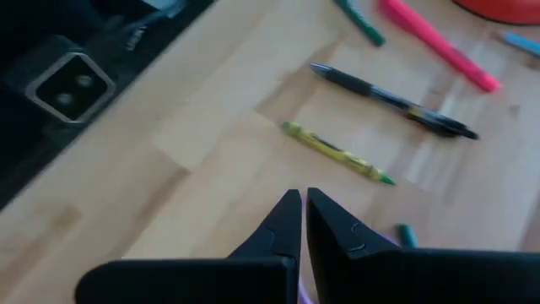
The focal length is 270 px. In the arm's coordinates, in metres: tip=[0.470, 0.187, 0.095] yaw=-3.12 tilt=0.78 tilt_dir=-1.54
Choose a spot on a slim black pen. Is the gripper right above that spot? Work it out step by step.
Slim black pen: pixel (394, 100)
Where the gripper would land: (290, 233)
Gap right in the picture ≈ 0.084 m
Gap up in the picture ≈ 0.101 m
Picture right, in the arm's axes = (cos(yaw), sin(yaw)) = (cos(-3.12), sin(-3.12)) = (-1.000, -0.022)
Picture up, in the arm's axes = (-sin(yaw), cos(yaw)) = (0.022, -1.000)
Move = gap right × picture right + gap up × picture up = 0.084 × (-1.000, -0.022) + 0.101 × (0.022, -1.000) = (-0.082, -0.103) m
Goal = tip + move = (0.470, 0.187) + (-0.082, -0.103) = (0.388, 0.084) m
Length of the move = √((-0.082)² + (-0.103)²) = 0.132 m
Lined up (within 0.02 m)? 0.132 ≥ 0.02, so no
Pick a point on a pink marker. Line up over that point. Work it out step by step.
Pink marker: pixel (439, 45)
Where the gripper would land: (290, 233)
Gap right in the picture ≈ 0.132 m
Gap up in the picture ≈ 0.157 m
Picture right, in the arm's axes = (cos(yaw), sin(yaw)) = (cos(-3.12), sin(-3.12)) = (-1.000, -0.022)
Picture up, in the arm's axes = (-sin(yaw), cos(yaw)) = (0.022, -1.000)
Move = gap right × picture right + gap up × picture up = 0.132 × (-1.000, -0.022) + 0.157 × (0.022, -1.000) = (-0.129, -0.160) m
Goal = tip + move = (0.470, 0.187) + (-0.129, -0.160) = (0.341, 0.027) m
Length of the move = √((-0.129)² + (-0.160)²) = 0.206 m
Lined up to begin with (within 0.02 m)? 0.206 ≥ 0.02, so no
